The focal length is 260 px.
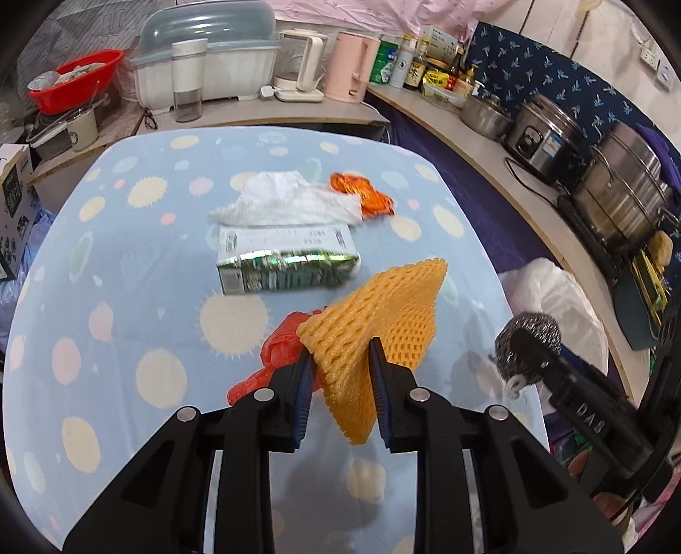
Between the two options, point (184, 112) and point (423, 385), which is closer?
point (423, 385)

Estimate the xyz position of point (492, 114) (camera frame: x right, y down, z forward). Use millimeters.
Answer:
(495, -531, 635)

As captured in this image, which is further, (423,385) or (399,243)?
(399,243)

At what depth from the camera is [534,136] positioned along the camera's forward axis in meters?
0.554

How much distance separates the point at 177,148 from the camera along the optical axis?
1.093ft

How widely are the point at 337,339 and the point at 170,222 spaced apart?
0.253 m

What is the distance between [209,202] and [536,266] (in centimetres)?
48.2

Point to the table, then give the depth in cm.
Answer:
(128,298), 19.0 cm

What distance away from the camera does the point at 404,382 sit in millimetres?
85

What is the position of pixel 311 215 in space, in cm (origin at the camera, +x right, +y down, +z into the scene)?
(-3.1, -6.4, 26.7)

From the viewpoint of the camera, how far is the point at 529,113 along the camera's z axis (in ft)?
1.788

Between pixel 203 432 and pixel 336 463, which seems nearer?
pixel 203 432

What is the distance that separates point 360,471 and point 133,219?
0.356 meters

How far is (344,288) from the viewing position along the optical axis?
0.259 meters

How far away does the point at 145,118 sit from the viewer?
432 millimetres

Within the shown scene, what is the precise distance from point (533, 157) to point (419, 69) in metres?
0.564

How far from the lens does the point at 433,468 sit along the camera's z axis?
46 mm

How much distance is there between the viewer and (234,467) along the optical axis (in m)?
0.046
